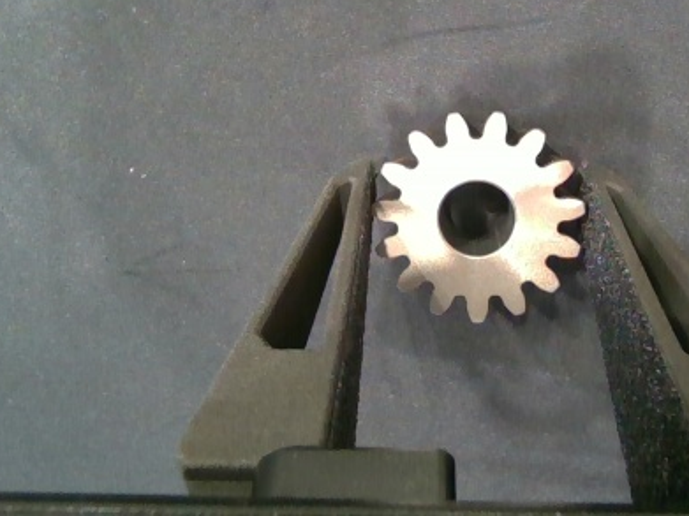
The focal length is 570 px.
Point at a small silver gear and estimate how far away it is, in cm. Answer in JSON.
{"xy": [480, 213], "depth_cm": 12.9}
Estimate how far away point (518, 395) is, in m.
0.143
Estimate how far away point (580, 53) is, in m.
0.129
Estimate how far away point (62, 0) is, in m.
0.133
